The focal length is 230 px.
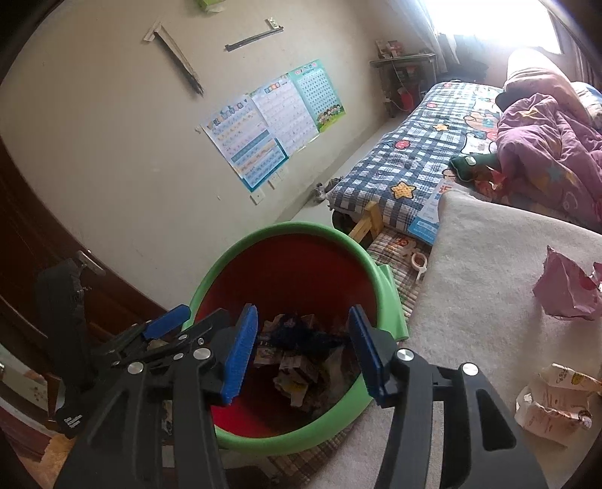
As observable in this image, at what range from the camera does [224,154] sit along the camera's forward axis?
4.231ft

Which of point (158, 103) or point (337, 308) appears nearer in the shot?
point (337, 308)

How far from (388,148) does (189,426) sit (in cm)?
113.8

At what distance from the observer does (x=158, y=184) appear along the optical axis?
1.09 metres

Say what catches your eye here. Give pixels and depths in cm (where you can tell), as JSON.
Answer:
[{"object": "cream packet", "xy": [553, 403]}, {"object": "pale mat", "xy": [489, 263], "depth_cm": 17.6}, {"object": "crumpled pink wrapper", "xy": [568, 290]}]

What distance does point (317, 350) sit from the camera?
304 mm

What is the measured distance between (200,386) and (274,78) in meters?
1.77

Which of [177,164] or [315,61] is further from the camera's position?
[315,61]

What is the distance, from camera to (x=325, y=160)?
71.97 inches

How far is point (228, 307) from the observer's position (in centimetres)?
30.5

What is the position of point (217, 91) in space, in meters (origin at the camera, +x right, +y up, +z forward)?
(-0.512, 0.987, 1.091)

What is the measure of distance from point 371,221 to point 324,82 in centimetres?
154.8

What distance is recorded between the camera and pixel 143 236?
3.695 ft

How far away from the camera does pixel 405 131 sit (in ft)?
3.27

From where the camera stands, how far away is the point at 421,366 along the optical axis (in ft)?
0.22

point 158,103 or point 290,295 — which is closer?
point 290,295

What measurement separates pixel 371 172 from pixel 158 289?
1.39m

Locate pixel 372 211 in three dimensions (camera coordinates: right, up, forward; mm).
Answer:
(227, 136, 712)
